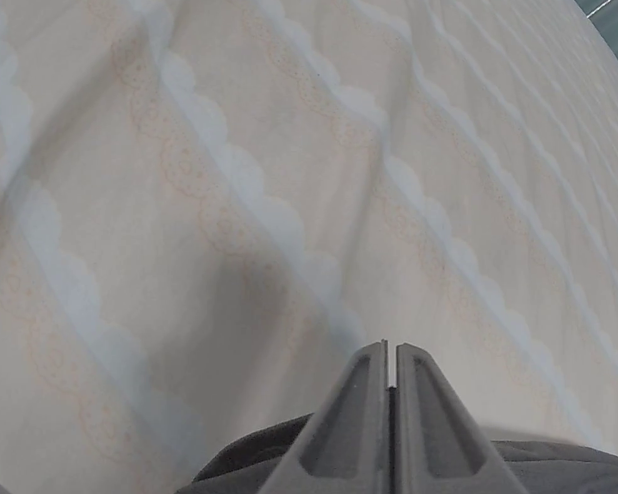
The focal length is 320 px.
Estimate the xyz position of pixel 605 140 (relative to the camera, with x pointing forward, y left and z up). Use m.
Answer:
(0.315, -0.414, 0.137)

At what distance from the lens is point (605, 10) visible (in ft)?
2.296

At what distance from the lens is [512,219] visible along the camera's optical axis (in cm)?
19.4

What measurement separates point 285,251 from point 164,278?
48 mm

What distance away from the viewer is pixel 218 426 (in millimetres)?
114

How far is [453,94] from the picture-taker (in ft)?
0.672

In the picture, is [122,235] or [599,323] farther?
[599,323]

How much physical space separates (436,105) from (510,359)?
17.3cm

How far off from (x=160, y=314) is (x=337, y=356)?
2.75 inches

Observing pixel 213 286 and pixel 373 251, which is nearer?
pixel 213 286

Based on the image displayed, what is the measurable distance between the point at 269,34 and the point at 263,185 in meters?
0.094

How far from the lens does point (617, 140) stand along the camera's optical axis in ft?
1.122

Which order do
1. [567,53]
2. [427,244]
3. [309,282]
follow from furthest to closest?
[567,53]
[427,244]
[309,282]

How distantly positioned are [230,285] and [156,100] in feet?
0.279

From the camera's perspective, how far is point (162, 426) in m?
0.108

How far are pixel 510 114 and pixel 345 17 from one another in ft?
0.540

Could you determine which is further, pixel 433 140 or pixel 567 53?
pixel 567 53

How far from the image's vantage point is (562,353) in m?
0.184

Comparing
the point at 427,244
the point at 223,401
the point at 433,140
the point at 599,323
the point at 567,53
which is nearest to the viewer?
the point at 223,401

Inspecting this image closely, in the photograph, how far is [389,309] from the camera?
5.84 inches

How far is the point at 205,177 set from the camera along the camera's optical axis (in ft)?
0.436

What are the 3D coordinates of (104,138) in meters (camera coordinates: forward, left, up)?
(0.120, 0.084, 0.039)

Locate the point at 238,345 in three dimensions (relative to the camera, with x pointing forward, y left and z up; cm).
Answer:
(12.3, 2.7, -3.7)
